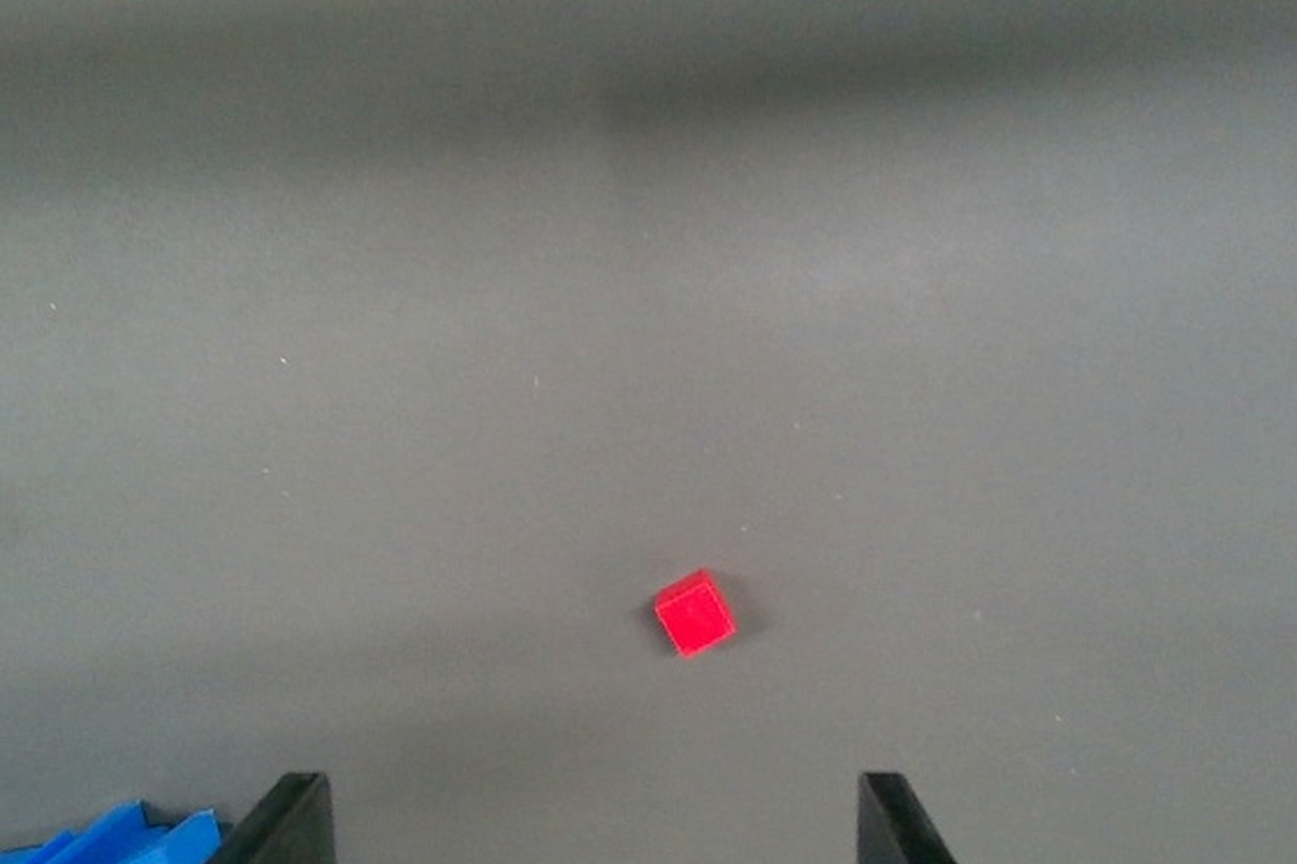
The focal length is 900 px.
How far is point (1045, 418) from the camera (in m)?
0.541
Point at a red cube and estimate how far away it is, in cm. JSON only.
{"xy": [693, 612], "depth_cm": 53.7}
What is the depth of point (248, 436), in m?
0.558
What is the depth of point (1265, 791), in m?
0.564
